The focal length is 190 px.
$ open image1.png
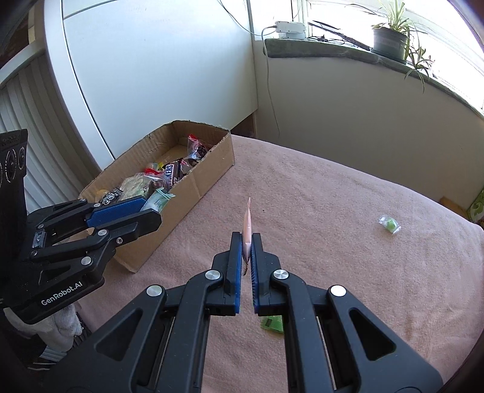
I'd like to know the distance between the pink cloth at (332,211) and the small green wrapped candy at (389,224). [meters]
0.091
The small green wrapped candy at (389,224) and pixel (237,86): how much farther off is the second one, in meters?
0.409
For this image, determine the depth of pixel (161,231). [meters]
0.220
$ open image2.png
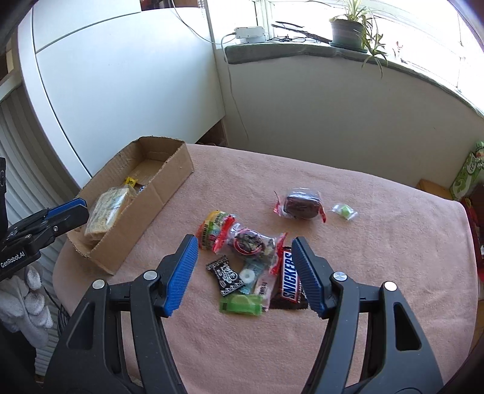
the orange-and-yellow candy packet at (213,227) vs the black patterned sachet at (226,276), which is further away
orange-and-yellow candy packet
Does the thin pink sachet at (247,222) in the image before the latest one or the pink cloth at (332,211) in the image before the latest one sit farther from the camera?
pink cloth
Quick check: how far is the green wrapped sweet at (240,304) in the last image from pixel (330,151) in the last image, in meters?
0.682
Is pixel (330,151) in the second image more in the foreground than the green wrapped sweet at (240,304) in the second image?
no
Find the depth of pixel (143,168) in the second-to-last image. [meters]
0.334
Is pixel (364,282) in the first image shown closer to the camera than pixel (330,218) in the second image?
yes
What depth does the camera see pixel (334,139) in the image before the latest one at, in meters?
0.642
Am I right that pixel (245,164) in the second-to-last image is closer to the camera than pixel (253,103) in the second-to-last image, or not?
yes
